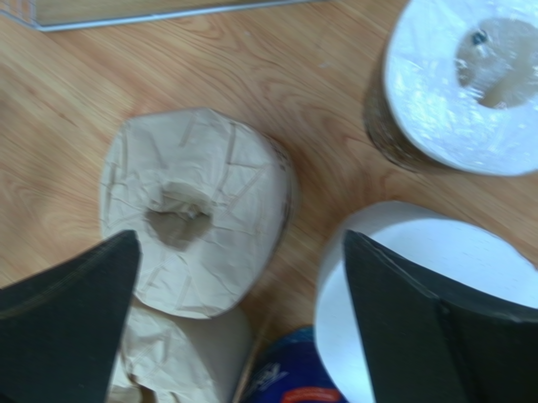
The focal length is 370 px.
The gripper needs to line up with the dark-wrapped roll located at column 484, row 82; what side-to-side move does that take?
right 10.6 centimeters
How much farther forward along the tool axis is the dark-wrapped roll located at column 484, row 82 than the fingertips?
5.7 centimeters
